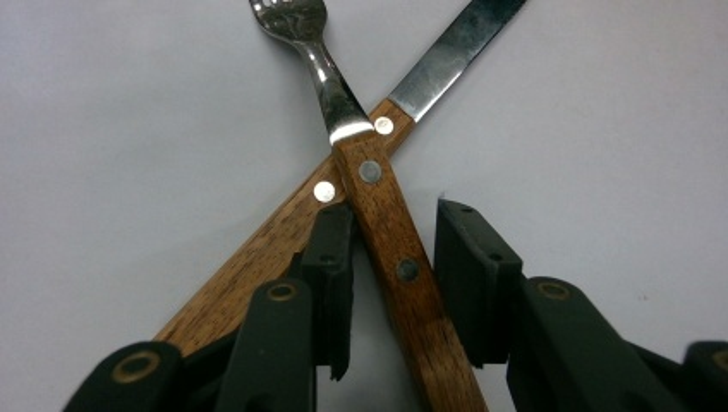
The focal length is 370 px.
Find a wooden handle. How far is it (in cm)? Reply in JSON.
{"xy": [438, 364], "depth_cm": 8.1}
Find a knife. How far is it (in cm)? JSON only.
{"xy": [210, 315], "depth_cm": 8.5}
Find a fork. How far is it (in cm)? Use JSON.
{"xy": [292, 19], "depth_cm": 12.5}
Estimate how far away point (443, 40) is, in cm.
12.8
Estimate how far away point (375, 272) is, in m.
0.097
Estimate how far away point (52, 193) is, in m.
0.107
